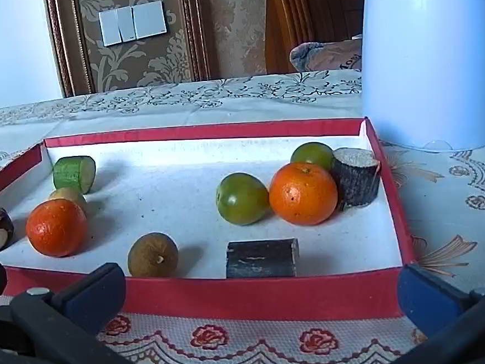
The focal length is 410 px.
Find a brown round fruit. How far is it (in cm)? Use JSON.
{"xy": [153, 254], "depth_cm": 21.3}
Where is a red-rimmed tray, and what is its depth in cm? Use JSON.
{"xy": [251, 296], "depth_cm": 18.1}
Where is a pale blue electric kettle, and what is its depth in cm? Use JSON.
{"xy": [440, 19], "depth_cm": 31.2}
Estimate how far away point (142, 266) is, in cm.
21.0
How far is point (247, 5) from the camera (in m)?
1.221
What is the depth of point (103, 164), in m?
0.374
